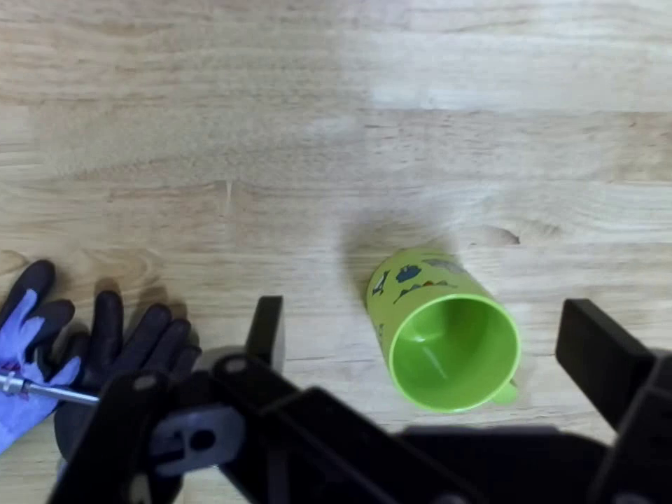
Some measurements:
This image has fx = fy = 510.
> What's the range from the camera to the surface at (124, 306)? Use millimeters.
391 mm.
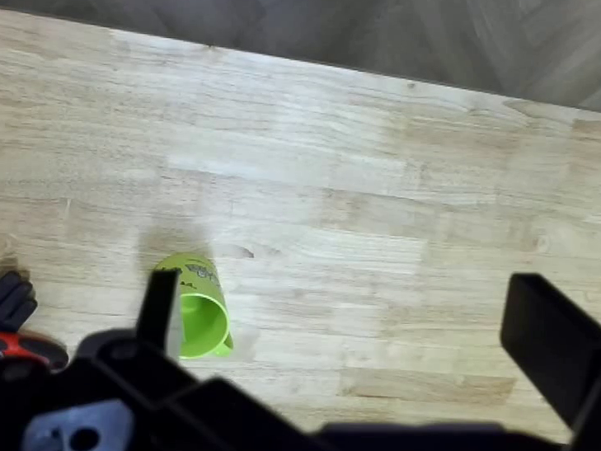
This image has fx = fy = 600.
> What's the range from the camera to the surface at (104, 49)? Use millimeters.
596 mm.
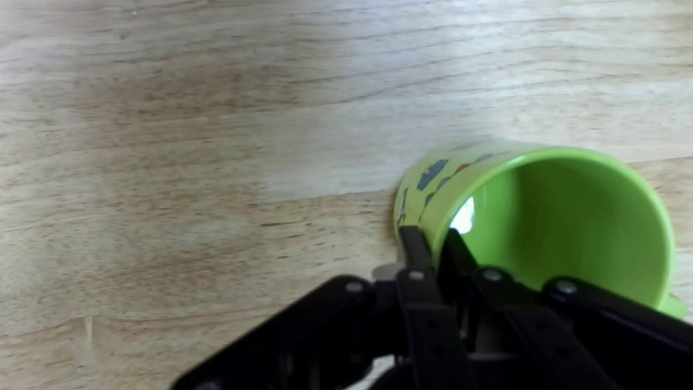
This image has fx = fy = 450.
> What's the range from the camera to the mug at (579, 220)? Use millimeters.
199 mm.
